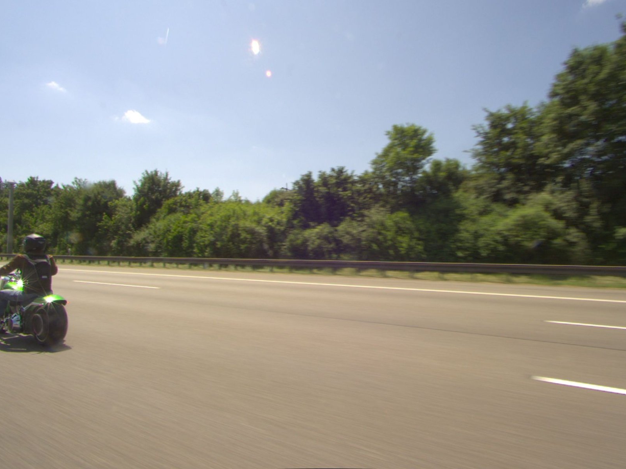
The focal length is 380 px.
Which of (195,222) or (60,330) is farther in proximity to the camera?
(195,222)

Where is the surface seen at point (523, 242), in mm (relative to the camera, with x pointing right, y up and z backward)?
(10564, -369, -18935)

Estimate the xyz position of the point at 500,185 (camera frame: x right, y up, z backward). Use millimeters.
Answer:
(11478, 2844, -23125)

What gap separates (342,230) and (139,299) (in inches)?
628

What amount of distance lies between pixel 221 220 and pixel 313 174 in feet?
28.1

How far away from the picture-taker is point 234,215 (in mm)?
31321

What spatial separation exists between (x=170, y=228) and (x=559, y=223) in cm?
3018

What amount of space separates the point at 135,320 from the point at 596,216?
66.1ft

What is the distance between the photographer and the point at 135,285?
14739 mm

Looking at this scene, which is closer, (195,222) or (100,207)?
(195,222)

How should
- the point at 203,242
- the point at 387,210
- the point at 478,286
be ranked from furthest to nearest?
the point at 203,242 → the point at 387,210 → the point at 478,286

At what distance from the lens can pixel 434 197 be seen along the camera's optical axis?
25.8 metres

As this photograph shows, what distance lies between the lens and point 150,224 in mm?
39437

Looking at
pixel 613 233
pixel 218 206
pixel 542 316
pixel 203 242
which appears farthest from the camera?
pixel 218 206

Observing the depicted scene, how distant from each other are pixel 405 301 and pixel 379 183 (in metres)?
19.5

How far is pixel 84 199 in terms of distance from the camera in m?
42.2

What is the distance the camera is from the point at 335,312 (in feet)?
27.6

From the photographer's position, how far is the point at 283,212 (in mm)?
32309

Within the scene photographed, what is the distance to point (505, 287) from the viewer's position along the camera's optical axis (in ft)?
43.8

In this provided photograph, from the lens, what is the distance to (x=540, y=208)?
2032cm

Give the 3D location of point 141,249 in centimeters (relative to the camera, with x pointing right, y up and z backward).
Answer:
(-1633, -143, -3713)

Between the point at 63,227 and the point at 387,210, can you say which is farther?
the point at 63,227

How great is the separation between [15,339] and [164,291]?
6399mm
